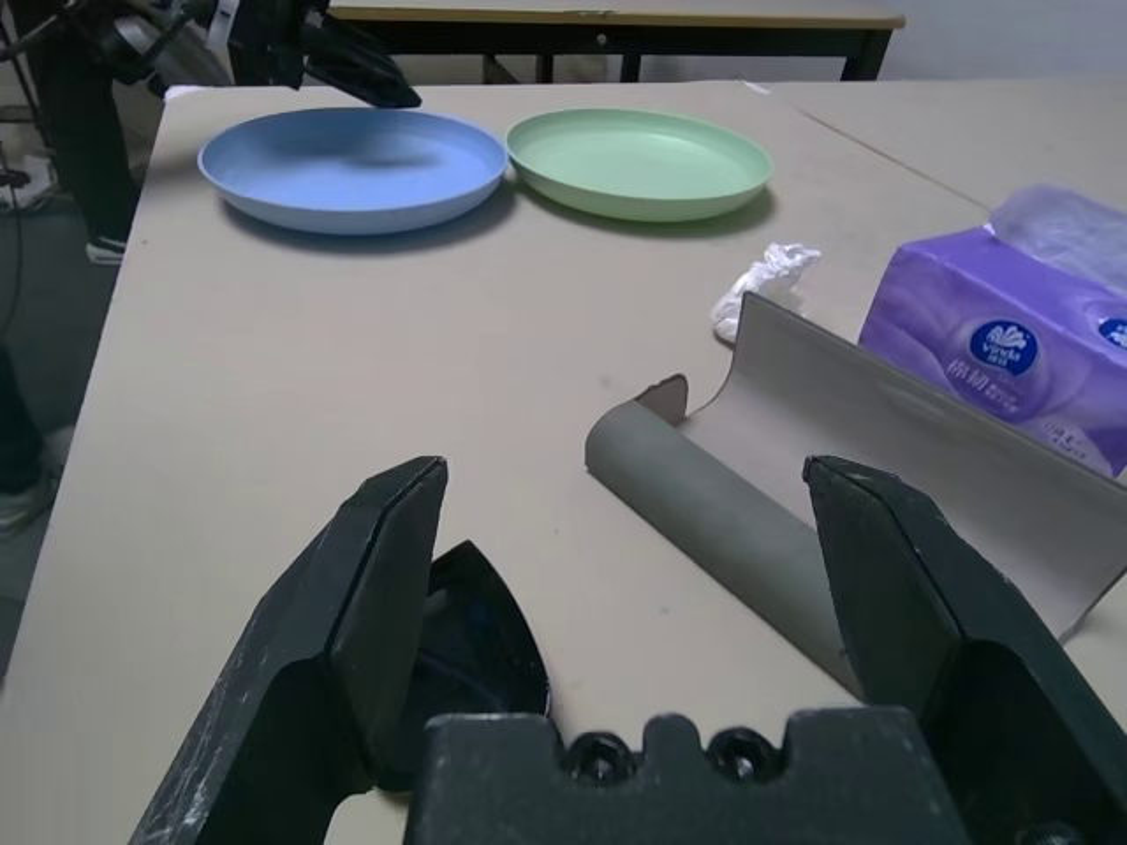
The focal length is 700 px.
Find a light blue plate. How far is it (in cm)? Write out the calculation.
Location: (330, 171)
Edge pixels: (203, 171), (504, 171)
Span in pixels = 504 - 203 = 301 px
Real span ≈ 18.5 cm
Depth = focal length · real span / span in pixels = 700 · 18.5 / 301 = 43.0 cm
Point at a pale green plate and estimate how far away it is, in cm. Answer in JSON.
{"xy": [611, 162], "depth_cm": 52.7}
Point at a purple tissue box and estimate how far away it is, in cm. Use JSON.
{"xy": [1008, 333], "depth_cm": 27.0}
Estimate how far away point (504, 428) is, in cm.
27.9
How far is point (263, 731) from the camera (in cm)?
7.0
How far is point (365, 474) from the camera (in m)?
0.251
